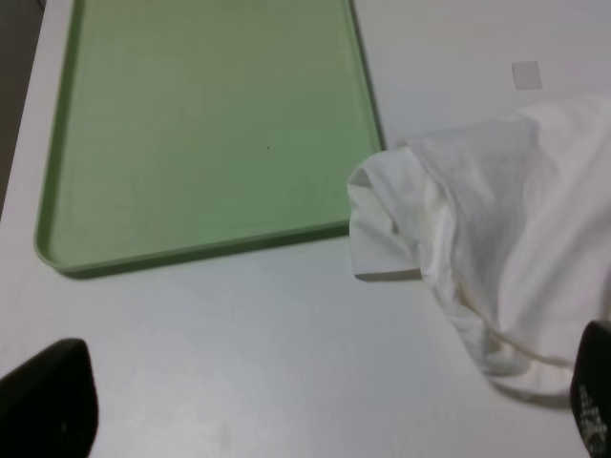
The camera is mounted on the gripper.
Prompt: I need the approach-axis distance from the fingertips to the tray seen at column 211, row 125. Measure in centimetres. Format: JSON
Response: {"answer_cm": 30.2}

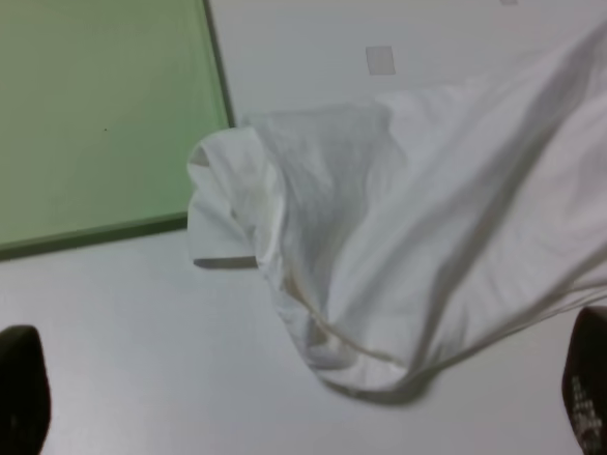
Prompt: I need the approach-axis distance from the fingertips to the tray seen at column 67, row 92. Measure in centimetres. Format: JSON
Response: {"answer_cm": 25.0}

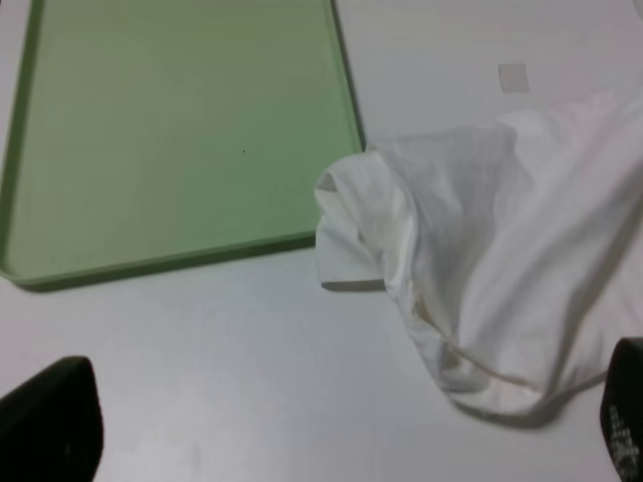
Prompt: I need the approach-axis distance from the fingertips to the tray seen at column 181, row 131. Measure in centimetres. Format: JSON
Response: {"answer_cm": 25.3}

